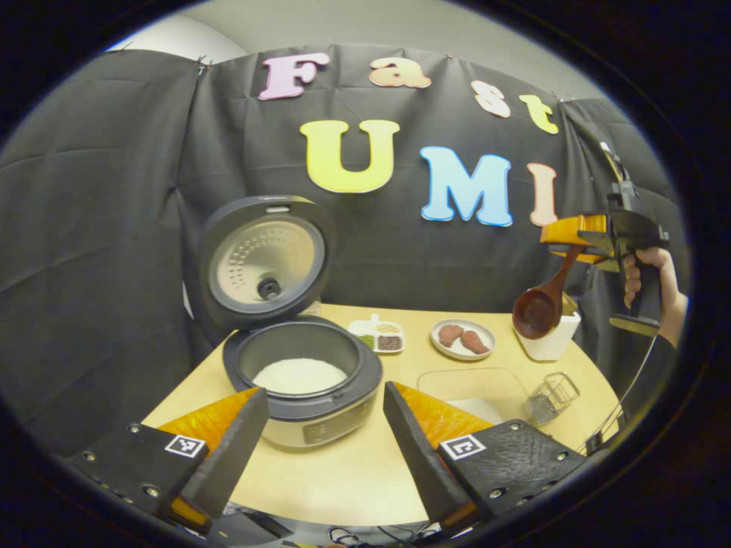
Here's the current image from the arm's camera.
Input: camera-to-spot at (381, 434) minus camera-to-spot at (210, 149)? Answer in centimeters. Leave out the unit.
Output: -33
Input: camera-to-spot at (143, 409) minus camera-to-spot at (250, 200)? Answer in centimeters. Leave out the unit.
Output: 20
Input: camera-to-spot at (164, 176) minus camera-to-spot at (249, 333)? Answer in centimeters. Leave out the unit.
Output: 23
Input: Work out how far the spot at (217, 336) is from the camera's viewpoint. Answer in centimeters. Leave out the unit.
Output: 99
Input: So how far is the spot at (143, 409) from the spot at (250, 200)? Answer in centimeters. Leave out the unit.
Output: 101
